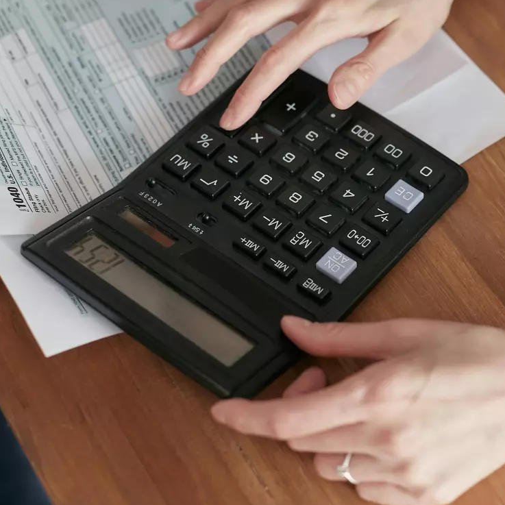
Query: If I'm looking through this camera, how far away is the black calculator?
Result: 71.6 centimetres
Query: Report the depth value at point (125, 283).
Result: 69.2 centimetres
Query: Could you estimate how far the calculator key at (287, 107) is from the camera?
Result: 76.8 centimetres
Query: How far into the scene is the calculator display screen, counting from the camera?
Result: 68.8 centimetres
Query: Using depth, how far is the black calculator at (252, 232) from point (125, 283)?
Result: 7.9 centimetres
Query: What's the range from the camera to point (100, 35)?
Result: 83.0 centimetres
